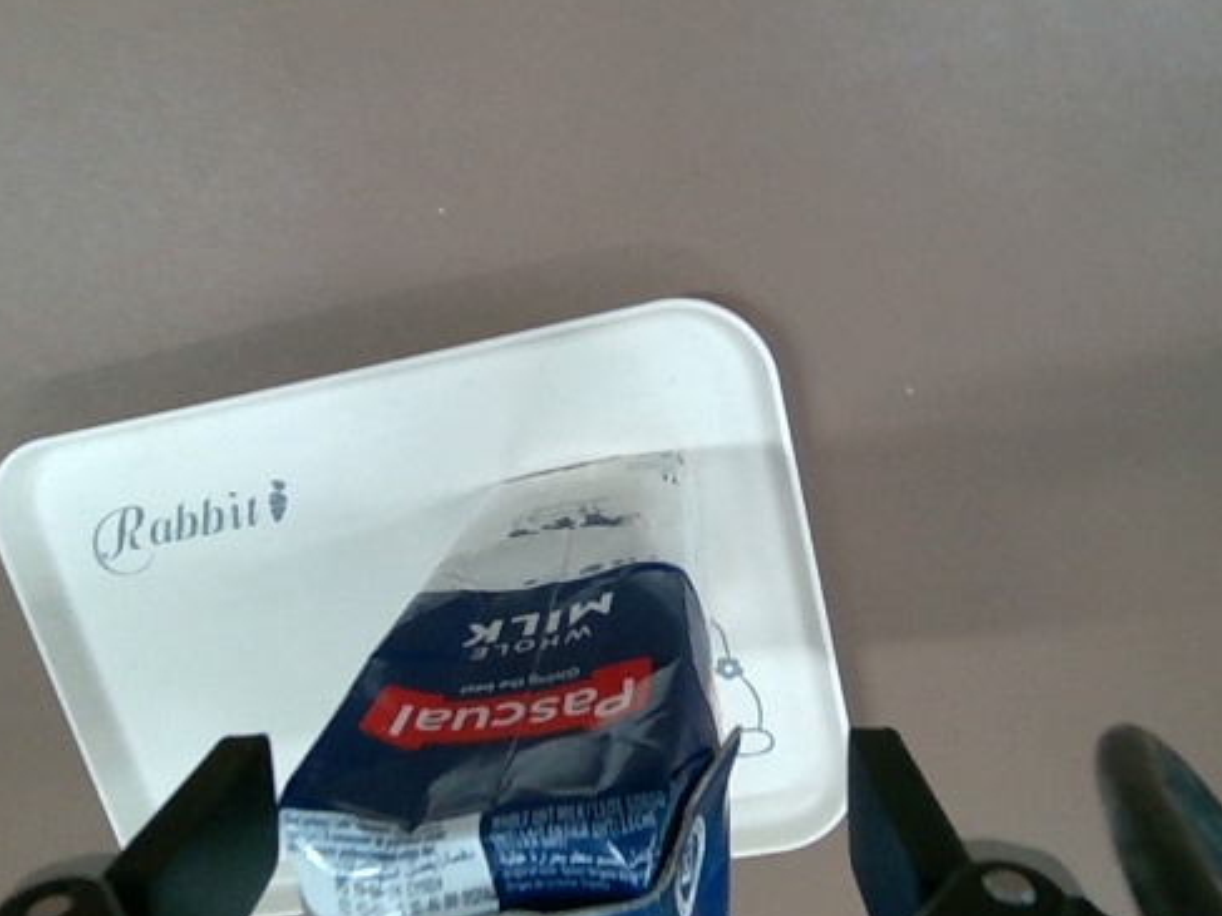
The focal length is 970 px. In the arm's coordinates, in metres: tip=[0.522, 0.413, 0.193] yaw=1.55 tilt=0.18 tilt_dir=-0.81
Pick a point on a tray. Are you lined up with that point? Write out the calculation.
Tray: pixel (209, 558)
Where the gripper would land: (562, 746)
Gap right in the image ≈ -0.170 m
Gap up in the image ≈ -0.051 m, after correcting for the viewing angle (in raw pixels, the point is above the landing spot)
Image right, in the arm's axes = (cos(yaw), sin(yaw)) = (cos(1.55), sin(1.55)) = (0.021, 1.000)
Image up, in the arm's axes = (-sin(yaw), cos(yaw)) = (-1.000, 0.021)
Move = gap right × image right + gap up × image up = -0.170 × (0.021, 1.000) + (-0.051) × (-1.000, 0.021) = (0.047, -0.171) m
Target = tip + move = (0.522, 0.413) + (0.047, -0.171) = (0.569, 0.242) m
Length of the move = √(0.047² + (-0.171)²) = 0.177 m
Lined up (within 0.02 m)? 0.177 ≥ 0.02, so no
